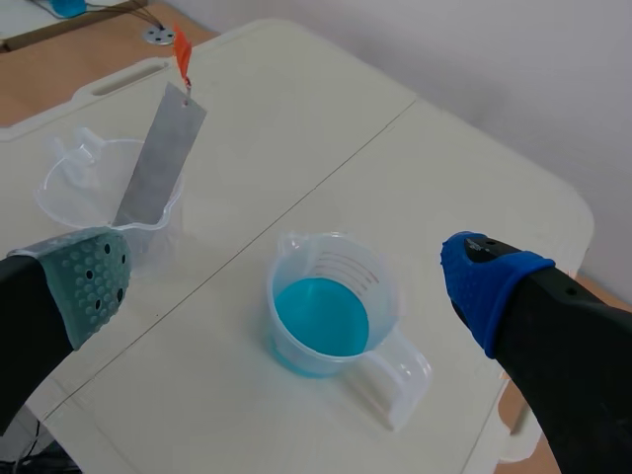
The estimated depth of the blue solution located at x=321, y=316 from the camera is 32.5 cm.
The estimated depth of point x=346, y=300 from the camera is 32.7 cm.
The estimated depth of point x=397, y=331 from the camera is 26.5 cm.
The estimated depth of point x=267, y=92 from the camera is 49.6 cm.
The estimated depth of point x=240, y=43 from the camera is 53.8 cm.
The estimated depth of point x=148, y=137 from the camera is 29.7 cm.
